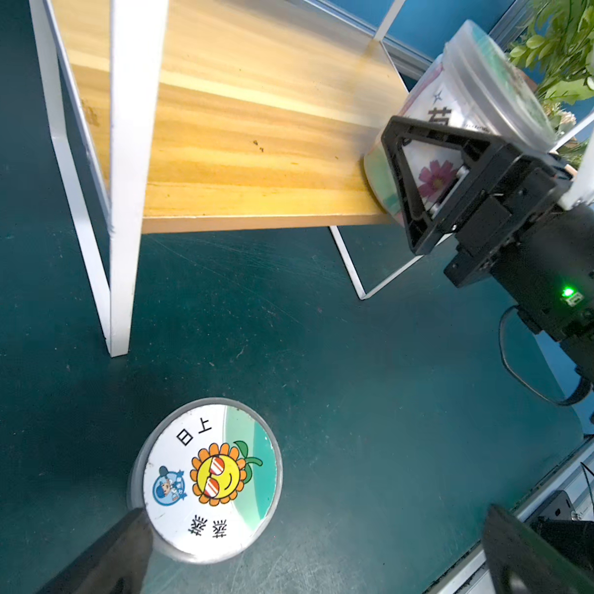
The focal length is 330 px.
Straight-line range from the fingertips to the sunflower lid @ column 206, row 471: 4.3 in.
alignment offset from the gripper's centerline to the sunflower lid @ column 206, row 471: Left 2.4 in / down 2.6 in.
